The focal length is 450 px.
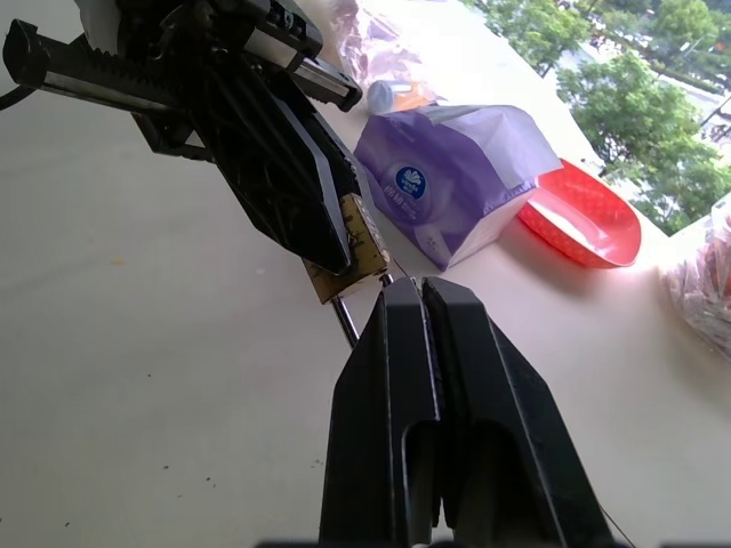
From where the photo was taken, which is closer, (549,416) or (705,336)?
(549,416)

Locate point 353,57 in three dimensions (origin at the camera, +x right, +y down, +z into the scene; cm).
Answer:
(-0.6, -20.1, 41.5)

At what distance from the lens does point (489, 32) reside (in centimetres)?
46.9

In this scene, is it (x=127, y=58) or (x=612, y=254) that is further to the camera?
(x=612, y=254)

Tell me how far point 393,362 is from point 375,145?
0.285 m

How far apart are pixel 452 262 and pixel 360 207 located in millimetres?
203

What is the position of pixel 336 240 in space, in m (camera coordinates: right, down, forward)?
(-0.006, -0.009, 0.121)

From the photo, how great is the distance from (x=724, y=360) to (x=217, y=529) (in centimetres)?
43.3

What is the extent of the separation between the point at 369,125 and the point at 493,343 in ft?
0.935

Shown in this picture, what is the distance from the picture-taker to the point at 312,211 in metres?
0.122

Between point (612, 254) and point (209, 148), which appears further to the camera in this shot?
point (612, 254)

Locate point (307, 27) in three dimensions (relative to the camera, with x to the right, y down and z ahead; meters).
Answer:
(-0.017, -0.082, 0.148)

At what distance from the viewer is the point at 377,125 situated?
324mm

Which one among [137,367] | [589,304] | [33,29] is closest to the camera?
[33,29]

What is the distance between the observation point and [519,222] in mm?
410

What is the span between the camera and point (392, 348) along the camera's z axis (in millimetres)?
69

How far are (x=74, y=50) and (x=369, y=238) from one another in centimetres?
8.8

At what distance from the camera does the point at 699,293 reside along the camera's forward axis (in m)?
0.386

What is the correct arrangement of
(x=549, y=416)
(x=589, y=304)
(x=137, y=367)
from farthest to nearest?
(x=589, y=304) > (x=137, y=367) > (x=549, y=416)

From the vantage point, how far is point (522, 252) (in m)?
0.374

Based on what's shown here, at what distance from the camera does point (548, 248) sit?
40.2cm

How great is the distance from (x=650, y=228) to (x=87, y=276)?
470 millimetres

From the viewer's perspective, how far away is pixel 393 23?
43.9 cm
